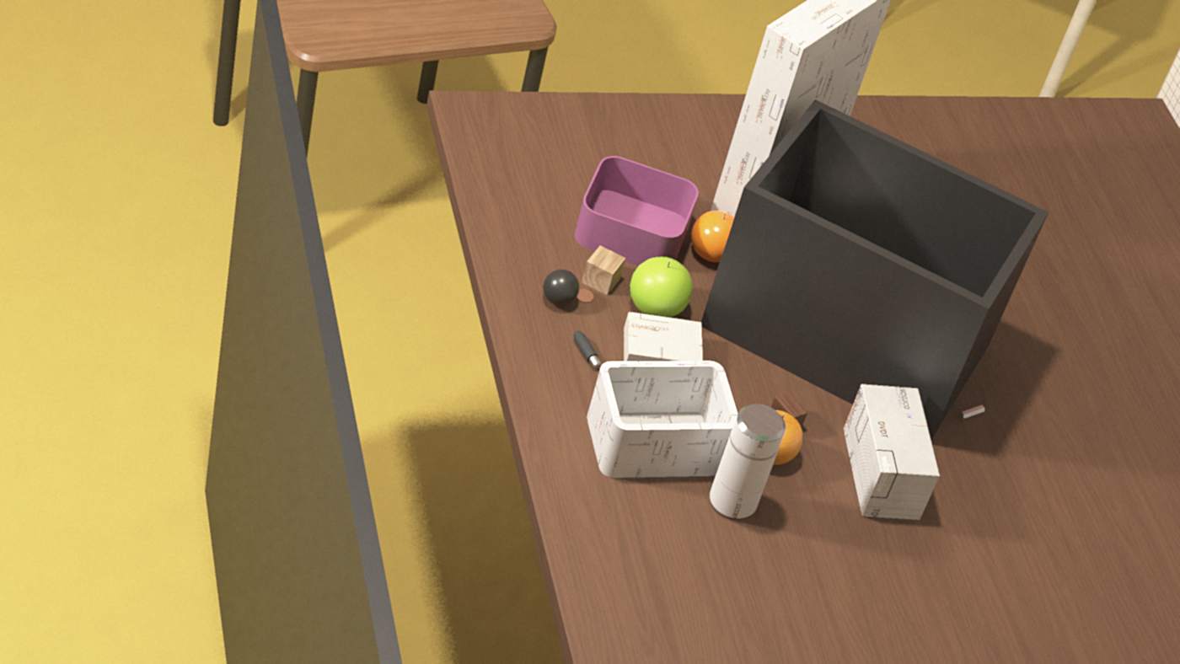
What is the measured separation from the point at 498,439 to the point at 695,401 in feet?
3.408

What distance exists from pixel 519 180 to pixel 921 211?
19.47 inches

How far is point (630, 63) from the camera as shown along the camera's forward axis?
4249 millimetres

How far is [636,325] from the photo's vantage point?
100.79 inches

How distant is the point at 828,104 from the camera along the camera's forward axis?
269.1 cm

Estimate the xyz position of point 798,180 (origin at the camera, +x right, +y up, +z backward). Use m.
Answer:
(0.250, 0.181, -2.673)

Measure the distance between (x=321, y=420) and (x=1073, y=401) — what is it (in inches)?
36.26

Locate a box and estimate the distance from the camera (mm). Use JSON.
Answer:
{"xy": [890, 452], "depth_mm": 2427}

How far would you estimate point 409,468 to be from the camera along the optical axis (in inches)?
134.93

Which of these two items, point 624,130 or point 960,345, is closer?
point 960,345

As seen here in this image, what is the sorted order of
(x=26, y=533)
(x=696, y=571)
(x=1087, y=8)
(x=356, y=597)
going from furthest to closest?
1. (x=1087, y=8)
2. (x=26, y=533)
3. (x=696, y=571)
4. (x=356, y=597)

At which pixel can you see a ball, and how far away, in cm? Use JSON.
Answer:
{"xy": [561, 287], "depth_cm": 257.1}

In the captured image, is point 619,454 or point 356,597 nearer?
point 356,597

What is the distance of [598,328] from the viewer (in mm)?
2588

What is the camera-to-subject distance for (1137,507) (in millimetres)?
2549

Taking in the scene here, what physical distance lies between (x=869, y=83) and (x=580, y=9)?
0.581 meters

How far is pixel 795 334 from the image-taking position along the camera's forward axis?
255.9 cm

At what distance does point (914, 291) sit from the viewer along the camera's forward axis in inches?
96.07

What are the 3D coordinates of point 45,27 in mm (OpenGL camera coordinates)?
(-976, 545, -3998)
